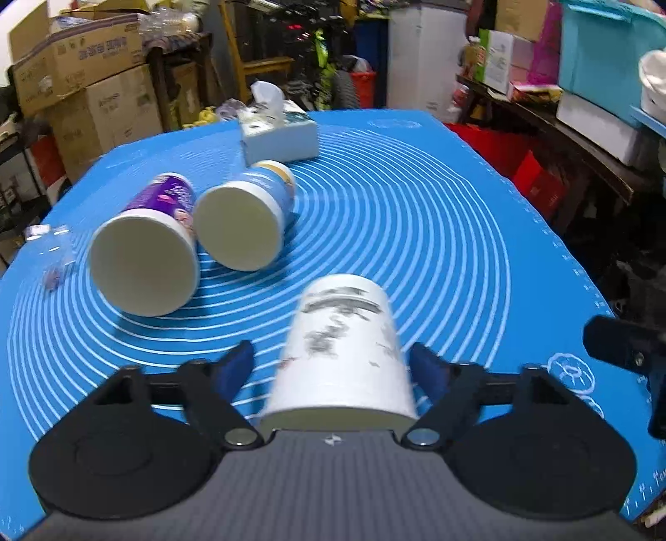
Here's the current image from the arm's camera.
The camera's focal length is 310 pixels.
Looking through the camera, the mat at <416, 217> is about 27.5 centimeters away.
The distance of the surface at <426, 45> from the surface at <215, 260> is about 136.9 centimeters.
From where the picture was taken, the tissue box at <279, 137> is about 33.6 centimeters away.
